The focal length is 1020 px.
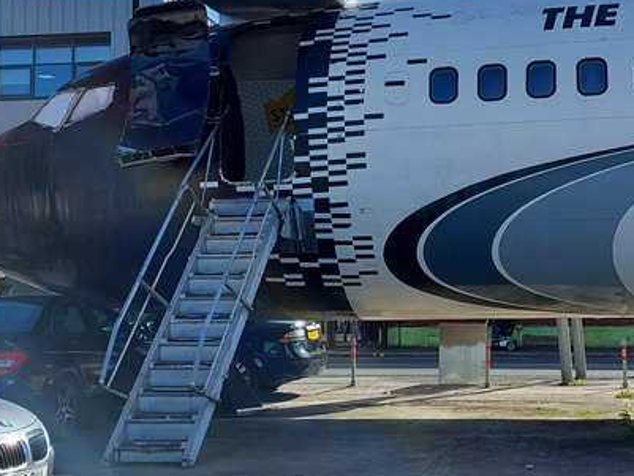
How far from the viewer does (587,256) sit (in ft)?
32.6

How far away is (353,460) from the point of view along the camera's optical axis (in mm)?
9630

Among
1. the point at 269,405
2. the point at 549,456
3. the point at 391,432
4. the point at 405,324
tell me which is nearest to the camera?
the point at 549,456

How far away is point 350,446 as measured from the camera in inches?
416

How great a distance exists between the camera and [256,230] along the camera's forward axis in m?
10.7

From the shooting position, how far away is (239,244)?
1022 centimetres

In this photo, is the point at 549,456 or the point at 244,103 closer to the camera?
the point at 549,456

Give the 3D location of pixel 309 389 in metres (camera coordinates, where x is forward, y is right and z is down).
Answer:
(17.96, -0.13, 2.65)

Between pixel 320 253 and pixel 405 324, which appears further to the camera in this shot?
pixel 405 324

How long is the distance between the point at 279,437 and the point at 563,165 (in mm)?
4396

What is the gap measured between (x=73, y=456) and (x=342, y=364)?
52.8 ft

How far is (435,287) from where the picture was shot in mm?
10667

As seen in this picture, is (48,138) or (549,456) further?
(48,138)

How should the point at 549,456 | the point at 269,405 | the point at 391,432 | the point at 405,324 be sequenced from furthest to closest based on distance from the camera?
the point at 405,324 > the point at 269,405 > the point at 391,432 > the point at 549,456

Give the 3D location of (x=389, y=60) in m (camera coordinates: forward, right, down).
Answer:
(10.51, 0.76, -1.85)

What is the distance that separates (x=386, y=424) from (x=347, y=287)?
2.30 m

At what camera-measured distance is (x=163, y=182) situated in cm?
1146

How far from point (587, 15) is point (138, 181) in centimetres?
520

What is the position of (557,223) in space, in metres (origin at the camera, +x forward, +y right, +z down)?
(9.90, 2.38, -0.14)

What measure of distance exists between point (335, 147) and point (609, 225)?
9.50 feet

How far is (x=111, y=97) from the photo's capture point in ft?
39.3

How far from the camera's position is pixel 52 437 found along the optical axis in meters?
11.6

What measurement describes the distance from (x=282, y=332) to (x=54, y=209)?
12.6ft
